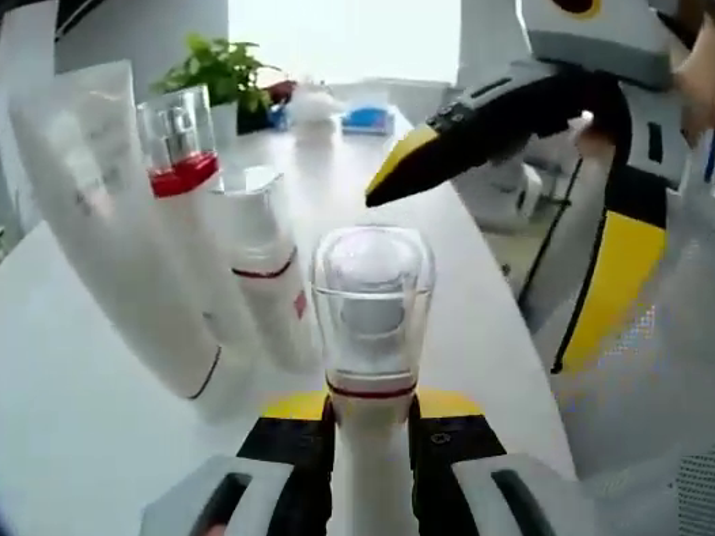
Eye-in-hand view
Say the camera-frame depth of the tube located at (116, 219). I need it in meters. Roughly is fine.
Approx. 0.08 m
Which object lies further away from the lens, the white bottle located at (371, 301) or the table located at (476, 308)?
The table
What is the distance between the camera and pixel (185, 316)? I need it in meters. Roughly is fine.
Approx. 0.12 m
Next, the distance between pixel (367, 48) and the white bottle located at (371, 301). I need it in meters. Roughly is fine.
Approx. 2.22 m
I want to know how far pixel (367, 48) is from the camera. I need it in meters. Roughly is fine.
Approx. 1.62 m
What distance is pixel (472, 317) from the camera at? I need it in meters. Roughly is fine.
Approx. 0.21 m
